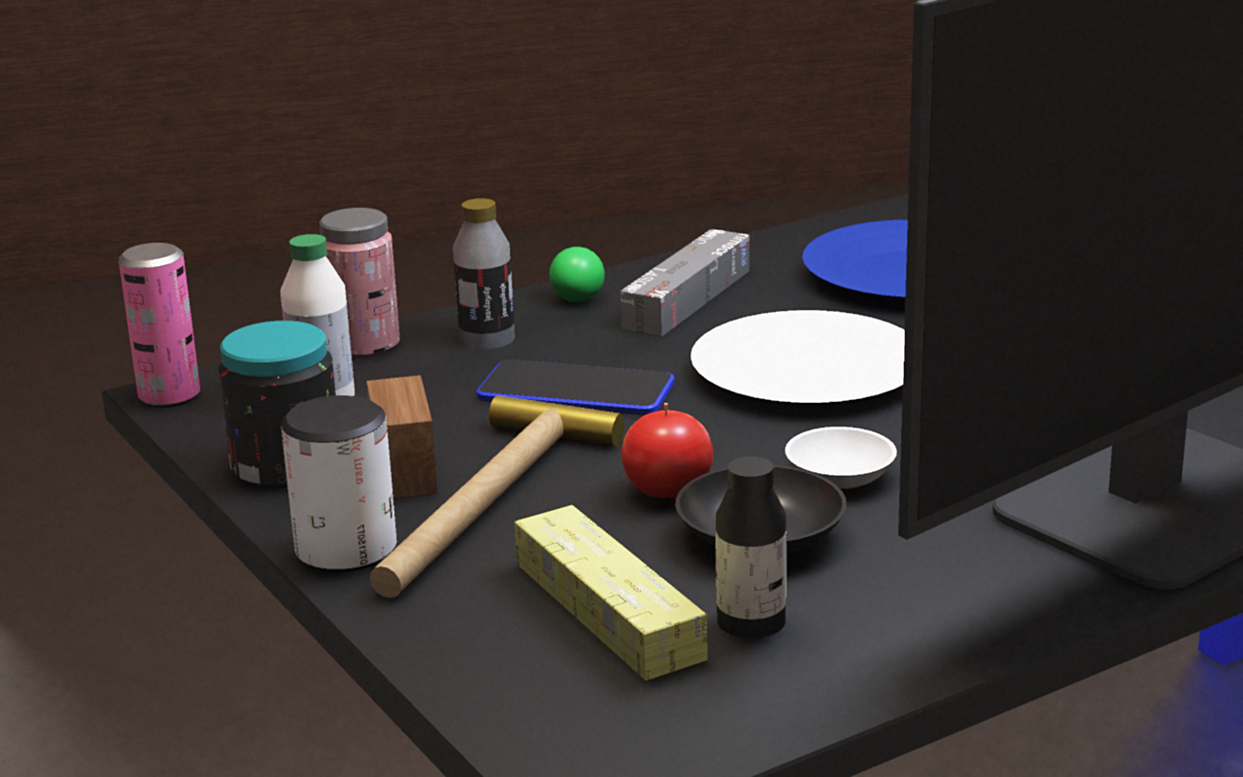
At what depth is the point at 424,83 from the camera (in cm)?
470.2

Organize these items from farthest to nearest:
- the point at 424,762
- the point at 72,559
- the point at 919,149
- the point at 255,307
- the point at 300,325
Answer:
1. the point at 255,307
2. the point at 72,559
3. the point at 424,762
4. the point at 300,325
5. the point at 919,149

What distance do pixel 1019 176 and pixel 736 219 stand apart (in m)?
3.691

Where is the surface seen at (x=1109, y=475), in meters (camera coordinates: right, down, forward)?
(0.371, 0.066, 1.498)

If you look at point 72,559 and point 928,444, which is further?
point 72,559

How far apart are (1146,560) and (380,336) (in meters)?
0.725

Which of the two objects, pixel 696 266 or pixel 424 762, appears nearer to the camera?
pixel 696 266

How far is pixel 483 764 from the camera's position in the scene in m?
1.192

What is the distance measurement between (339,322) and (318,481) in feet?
0.996

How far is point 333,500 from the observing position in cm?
138.9

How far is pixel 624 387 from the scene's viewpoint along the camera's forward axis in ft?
5.520

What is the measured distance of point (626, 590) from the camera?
130.9cm

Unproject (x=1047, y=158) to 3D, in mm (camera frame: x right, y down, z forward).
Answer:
(270, -146, 1249)

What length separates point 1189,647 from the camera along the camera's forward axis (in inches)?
119.02

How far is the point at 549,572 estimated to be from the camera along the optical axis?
1.370m

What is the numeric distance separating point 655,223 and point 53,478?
5.816 ft

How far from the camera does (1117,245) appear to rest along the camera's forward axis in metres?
1.325
